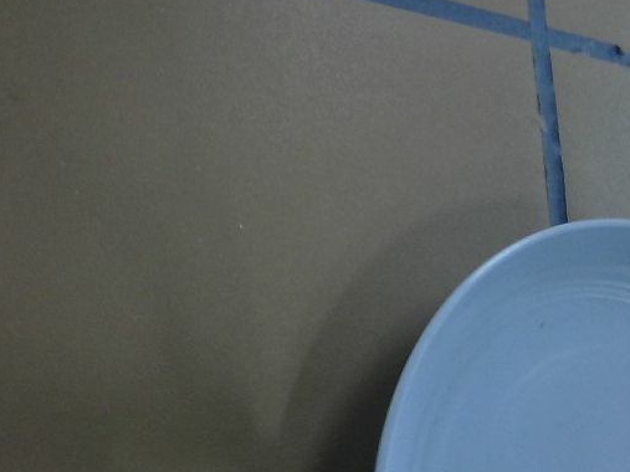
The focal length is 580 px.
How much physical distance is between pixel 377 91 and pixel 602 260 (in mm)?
104

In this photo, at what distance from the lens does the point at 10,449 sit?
0.499 feet

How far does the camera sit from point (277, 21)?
206 millimetres

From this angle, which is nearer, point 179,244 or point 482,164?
point 179,244

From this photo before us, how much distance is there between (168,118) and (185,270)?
4.9 centimetres

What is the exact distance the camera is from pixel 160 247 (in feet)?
0.58

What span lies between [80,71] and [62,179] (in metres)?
0.04

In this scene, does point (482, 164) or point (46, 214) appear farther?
point (482, 164)

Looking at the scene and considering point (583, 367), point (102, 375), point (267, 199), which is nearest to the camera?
point (102, 375)

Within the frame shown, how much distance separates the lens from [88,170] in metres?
0.17

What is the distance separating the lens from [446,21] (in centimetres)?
23.5

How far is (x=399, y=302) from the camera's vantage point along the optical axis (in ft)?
0.67

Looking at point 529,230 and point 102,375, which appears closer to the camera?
point 102,375

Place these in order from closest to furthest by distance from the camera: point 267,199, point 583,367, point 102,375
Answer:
point 102,375, point 267,199, point 583,367

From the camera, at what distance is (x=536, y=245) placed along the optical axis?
19.3 cm

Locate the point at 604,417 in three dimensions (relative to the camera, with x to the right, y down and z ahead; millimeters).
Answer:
(107, 68, 212)

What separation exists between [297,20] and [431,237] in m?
0.09

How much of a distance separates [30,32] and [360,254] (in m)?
0.12

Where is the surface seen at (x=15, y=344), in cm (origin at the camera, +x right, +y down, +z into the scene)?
(-8.0, 2.9, 15.7)

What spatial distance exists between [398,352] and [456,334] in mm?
23

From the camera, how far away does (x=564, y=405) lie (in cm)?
20.8

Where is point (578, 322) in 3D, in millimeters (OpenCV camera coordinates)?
(98, 32, 212)

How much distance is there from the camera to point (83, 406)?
0.16 m
